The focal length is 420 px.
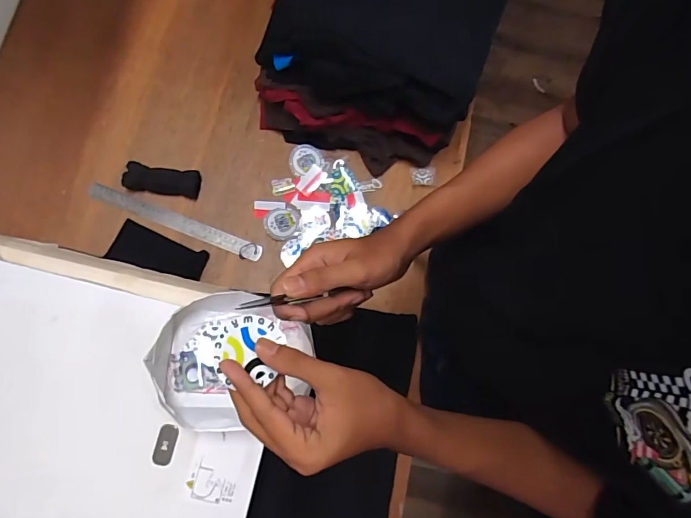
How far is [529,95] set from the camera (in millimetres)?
1696

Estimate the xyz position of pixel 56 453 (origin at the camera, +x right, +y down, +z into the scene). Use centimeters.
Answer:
(-36.4, 24.5, 54.3)

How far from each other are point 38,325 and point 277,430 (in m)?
0.440

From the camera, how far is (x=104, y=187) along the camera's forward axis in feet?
2.502

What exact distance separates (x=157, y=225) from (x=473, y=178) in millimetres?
568

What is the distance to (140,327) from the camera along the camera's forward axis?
22.41 inches

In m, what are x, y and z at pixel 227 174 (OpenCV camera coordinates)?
(-0.215, -0.155, 0.776)

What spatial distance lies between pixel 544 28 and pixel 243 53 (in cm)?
160.1

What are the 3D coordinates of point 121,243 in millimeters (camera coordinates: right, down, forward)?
(-395, -27, 755)

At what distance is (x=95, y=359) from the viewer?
562mm

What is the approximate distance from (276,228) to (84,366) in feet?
1.160

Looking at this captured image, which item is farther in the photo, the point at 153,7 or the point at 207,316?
the point at 153,7

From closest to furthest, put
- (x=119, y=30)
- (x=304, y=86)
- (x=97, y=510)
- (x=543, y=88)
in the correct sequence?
1. (x=97, y=510)
2. (x=304, y=86)
3. (x=119, y=30)
4. (x=543, y=88)

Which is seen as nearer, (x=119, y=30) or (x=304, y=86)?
(x=304, y=86)

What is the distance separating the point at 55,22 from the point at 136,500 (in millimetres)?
794

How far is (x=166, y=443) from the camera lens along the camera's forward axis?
544 mm

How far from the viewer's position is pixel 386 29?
31.26 inches

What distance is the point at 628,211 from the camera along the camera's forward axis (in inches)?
22.73

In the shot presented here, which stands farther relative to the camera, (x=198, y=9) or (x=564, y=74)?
(x=564, y=74)

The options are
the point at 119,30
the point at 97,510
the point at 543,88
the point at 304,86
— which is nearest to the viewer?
the point at 97,510

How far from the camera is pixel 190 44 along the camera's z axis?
2.666 ft

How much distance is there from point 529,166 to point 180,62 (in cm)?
67.7

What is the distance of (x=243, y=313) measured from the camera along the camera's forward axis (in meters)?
0.579
